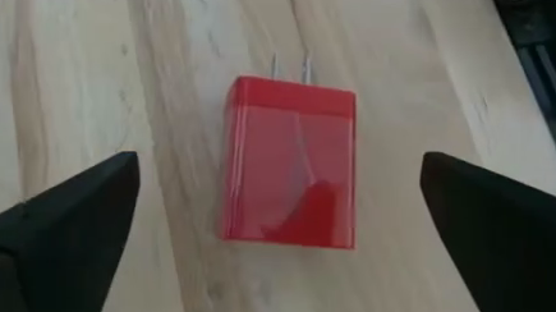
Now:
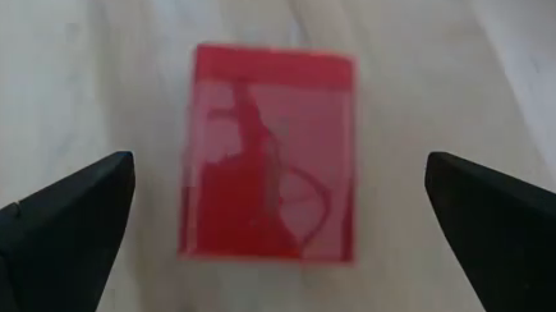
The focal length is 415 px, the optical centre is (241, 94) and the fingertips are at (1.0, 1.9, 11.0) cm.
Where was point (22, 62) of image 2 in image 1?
[81, 77]
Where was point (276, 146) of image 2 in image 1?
[300, 157]
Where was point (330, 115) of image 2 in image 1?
[339, 136]
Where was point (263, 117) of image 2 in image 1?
[290, 136]
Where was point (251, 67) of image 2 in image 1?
[280, 95]
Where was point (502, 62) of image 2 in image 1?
[460, 100]
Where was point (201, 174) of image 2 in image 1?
[242, 177]
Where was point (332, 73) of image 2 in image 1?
[341, 104]
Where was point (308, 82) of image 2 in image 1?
[324, 109]
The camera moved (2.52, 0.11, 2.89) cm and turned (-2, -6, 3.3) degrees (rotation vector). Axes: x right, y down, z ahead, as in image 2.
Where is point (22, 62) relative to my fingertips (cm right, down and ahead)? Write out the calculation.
Same point in image 1: (81, 77)
Lens distortion: small
With the camera's turn undone = (81, 77) rotated by (2, 6, -3.3) degrees = (128, 71)
Disparity in x = 128 - 22 = 106 px
Pixels from centre = 128 - 241 = -113 px
Depth = (focal length × move right - pixels from centre × move ahead) / disparity = (415 × 2.52 - (-113) × 2.89) / 106 = (1045.8 - (-326.57)) / 106 = 1372.37 / 106 = 12.9 cm
Right of the camera = (x - centre x) × depth / focal length = (22 - 241) × 12.9 / 415 = -6.8 cm
Down from the camera = (y - centre y) × depth / focal length = (62 - 94) × 12.9 / 415 = -1.0 cm
Offset = (right, down, depth) - fingertips = (-6.8, -1.0, 12.9) - (1.0, 1.9, 11.0) = (-7.8, -2.9, 1.9) cm
Is that point where the fingertips would close? no
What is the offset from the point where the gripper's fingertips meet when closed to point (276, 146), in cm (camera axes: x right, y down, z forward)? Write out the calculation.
Same point in image 1: (300, 157)
Lens distortion: small
With the camera's turn undone = (300, 157) rotated by (2, 6, -3.3) degrees = (348, 139)
Disparity in x = 348 - 276 = 72 px
Pixels from centre = 348 - 241 = 107 px
Depth = (focal length × move right - pixels from centre × move ahead) / disparity = (415 × 2.52 - 107 × 2.89) / 72 = (1045.8 - 309.23) / 72 = 736.57 / 72 = 10.2 cm
Right of the camera = (x - centre x) × depth / focal length = (276 - 241) × 10.2 / 415 = 0.9 cm
Down from the camera = (y - centre y) × depth / focal length = (146 - 94) × 10.2 / 415 = 1.3 cm
Offset = (right, down, depth) - fingertips = (0.9, 1.3, 10.2) - (1.0, 1.9, 11.0) = (-0.1, -0.6, -0.8) cm
Is that point where the fingertips would close? yes
